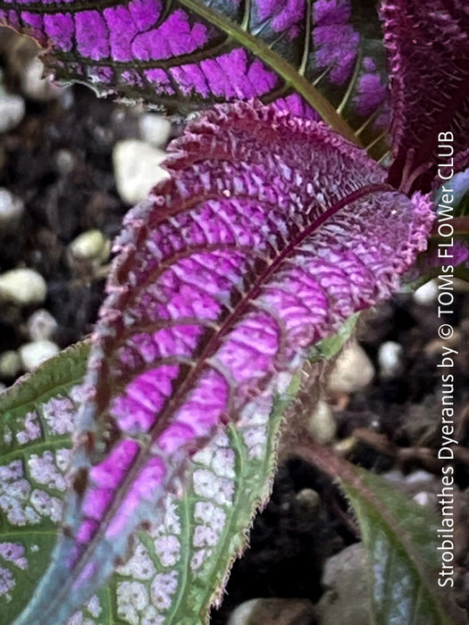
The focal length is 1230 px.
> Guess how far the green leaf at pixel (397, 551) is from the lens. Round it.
It's 16 centimetres away.
